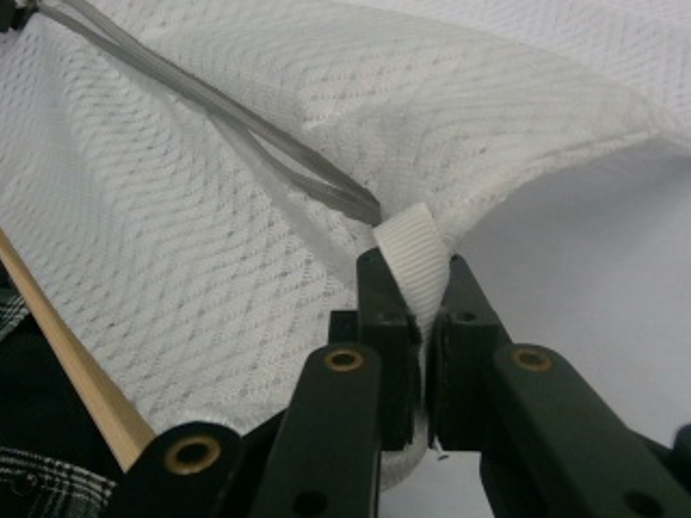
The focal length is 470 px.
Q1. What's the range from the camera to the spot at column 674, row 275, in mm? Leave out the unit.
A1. 150

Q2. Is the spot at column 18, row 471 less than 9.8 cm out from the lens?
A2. No

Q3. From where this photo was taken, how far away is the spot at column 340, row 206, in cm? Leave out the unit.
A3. 15.2

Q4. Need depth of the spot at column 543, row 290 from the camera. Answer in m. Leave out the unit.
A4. 0.157

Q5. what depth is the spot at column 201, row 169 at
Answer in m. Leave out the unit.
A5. 0.185

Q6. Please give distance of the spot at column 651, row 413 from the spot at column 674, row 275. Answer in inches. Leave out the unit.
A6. 1.9

